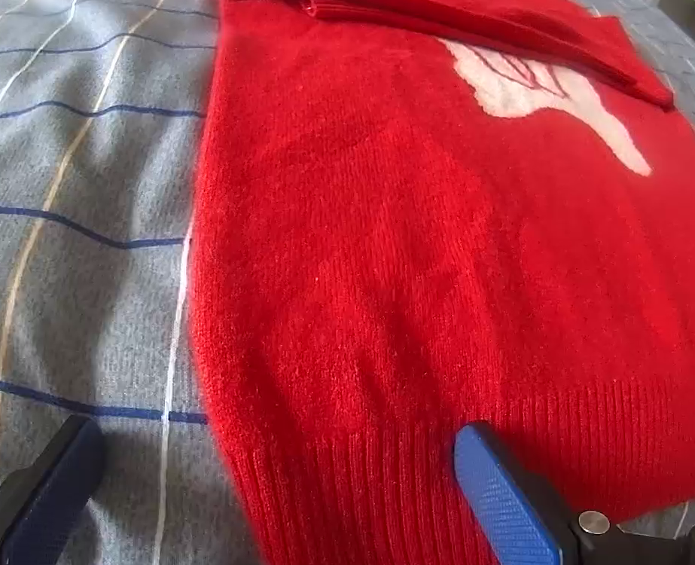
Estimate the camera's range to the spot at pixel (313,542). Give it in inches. 3.9 in.
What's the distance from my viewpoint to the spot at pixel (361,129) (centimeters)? 17.1 cm.
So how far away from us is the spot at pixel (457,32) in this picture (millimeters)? 246 mm.
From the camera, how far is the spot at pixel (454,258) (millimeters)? 145 mm.
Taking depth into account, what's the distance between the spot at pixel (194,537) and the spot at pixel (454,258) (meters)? 0.110 m.
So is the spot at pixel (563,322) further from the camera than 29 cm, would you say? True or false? False.
